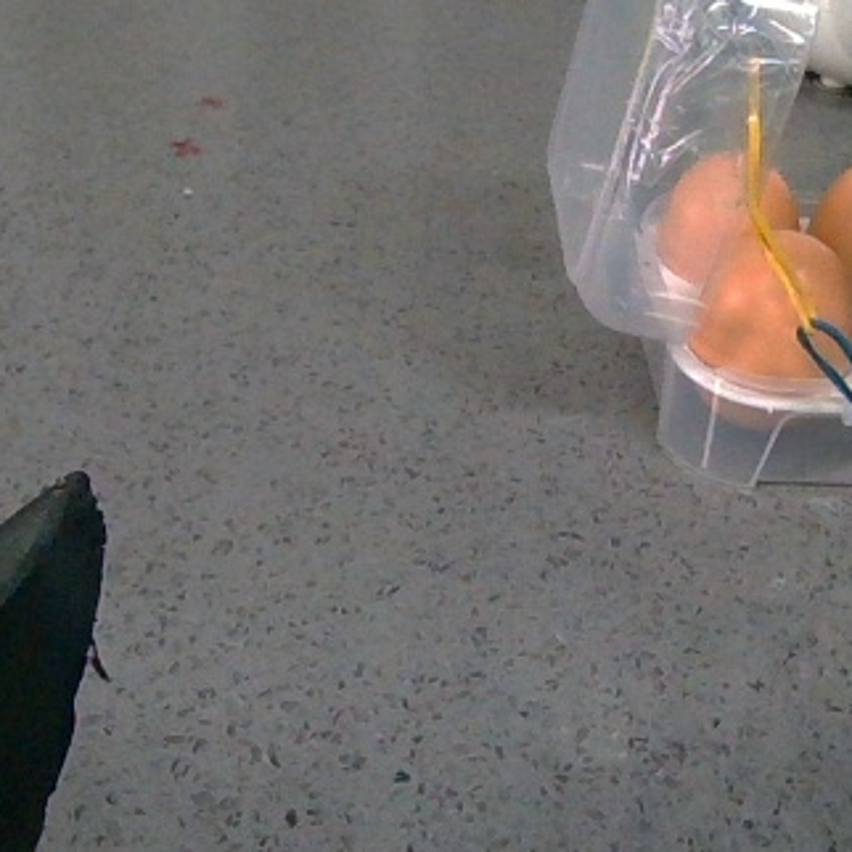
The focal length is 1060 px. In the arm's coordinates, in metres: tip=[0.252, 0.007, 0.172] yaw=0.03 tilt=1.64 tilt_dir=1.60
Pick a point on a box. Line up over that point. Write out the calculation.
Box: at (837, 424)
Spot straight below the gripper: below the image
Error right in the image ≈ 0.093 m
Error up in the image ≈ 0.137 m
Image right, in the arm's axes = (cos(yaw), sin(yaw)) = (cos(0.03), sin(0.03)) = (1.000, 0.030)
Image up, in the arm's axes = (-sin(yaw), cos(yaw)) = (-0.030, 1.000)
Move = error right · image right + error up · image up = 0.093 · (1.000, 0.030) + 0.137 · (-0.030, 1.000) = (0.089, 0.140) m
Target = tip + move = (0.252, 0.007) + (0.089, 0.140) = (0.341, 0.147) m
Length of the move = √(0.089² + 0.140²) = 0.166 m
Lined up to begin with (within 0.02 m)? 0.166 ≥ 0.02, so no
